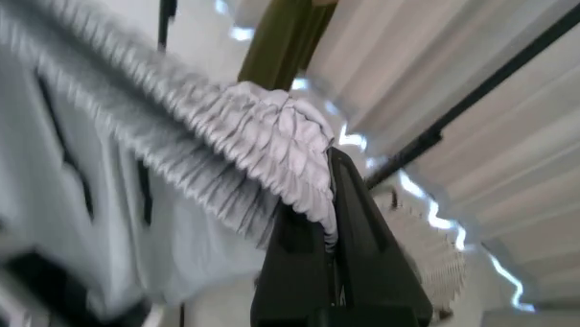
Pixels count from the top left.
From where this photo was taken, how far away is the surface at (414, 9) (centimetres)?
~113.3 cm
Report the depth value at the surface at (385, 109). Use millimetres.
~1398 mm
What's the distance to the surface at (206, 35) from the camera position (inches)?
~61.5 in
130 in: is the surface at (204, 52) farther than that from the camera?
nope
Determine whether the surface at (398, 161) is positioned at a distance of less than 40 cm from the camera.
nope
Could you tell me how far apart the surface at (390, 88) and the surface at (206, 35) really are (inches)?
~37.1 in
